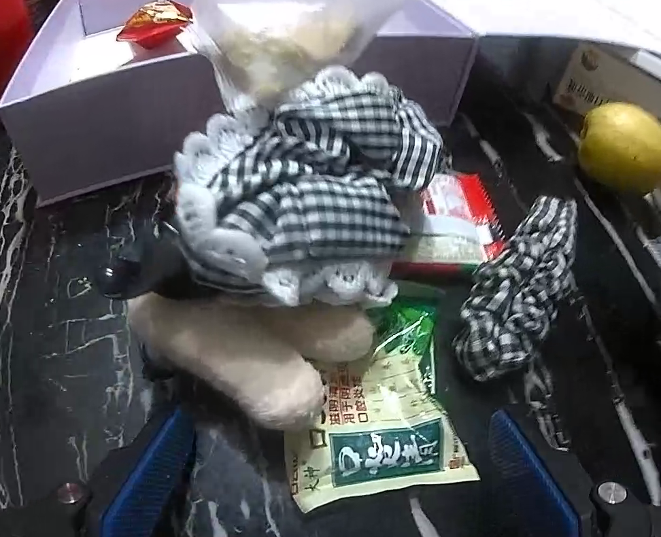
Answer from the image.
the black marble table located at [18, 307] distance from lens: 134 millimeters
the open lilac box located at [100, 102] ↔ the gingham scrunchie located at [523, 293] distance: 174 millimeters
sensor-to-cream plush toy located at [256, 355] distance: 96 millimeters
the frilled gingham cloth located at [311, 190] distance from viewpoint: 95 millimeters
the green sachet located at [379, 436] vs the open lilac box located at [100, 102] nearer: the green sachet
depth to the gingham scrunchie located at [523, 293]: 130 millimeters
greater camera distance (the spot at [68, 506], the spot at [209, 144]): the spot at [209, 144]
